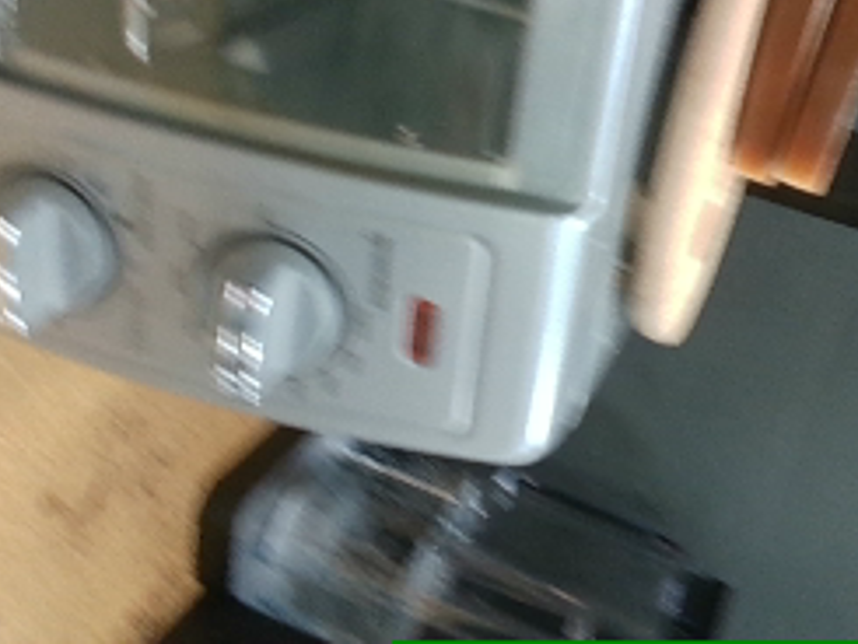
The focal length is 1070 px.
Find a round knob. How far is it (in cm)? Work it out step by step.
Position in the image: (43, 243)
Edge pixels: (6, 188), (66, 315)
Apparent span = sqrt((66 - 6)^2 + (315 - 188)^2) = 140 px
Actual span ≈ 3.7 cm
Depth = focal length * actual span / apparent span = 1070 * 3.7 / 140 = 28.3 cm
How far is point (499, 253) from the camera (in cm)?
25.9
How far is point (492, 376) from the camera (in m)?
0.275
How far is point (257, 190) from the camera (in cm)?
26.0
